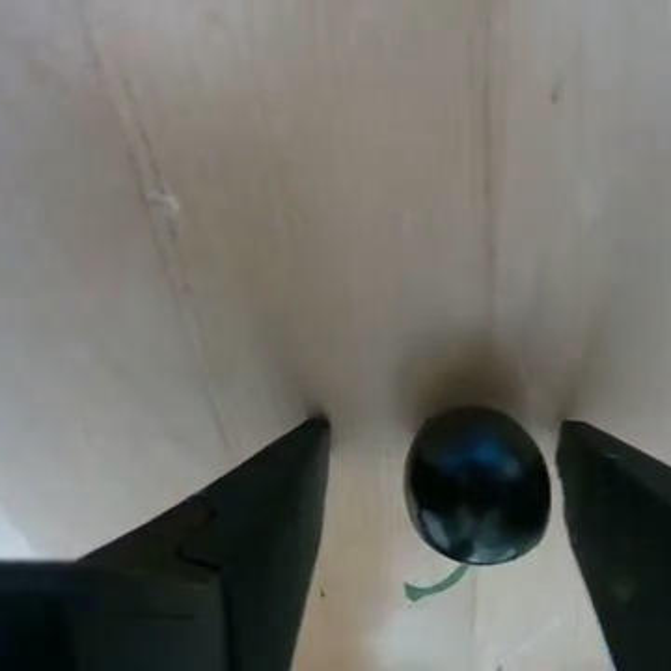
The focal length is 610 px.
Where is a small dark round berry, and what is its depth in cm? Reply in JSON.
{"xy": [479, 483], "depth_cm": 9.6}
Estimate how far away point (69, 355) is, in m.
0.095
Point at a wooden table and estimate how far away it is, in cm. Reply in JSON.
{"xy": [334, 205], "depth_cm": 8.4}
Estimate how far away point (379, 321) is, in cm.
9.6
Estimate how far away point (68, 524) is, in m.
0.118
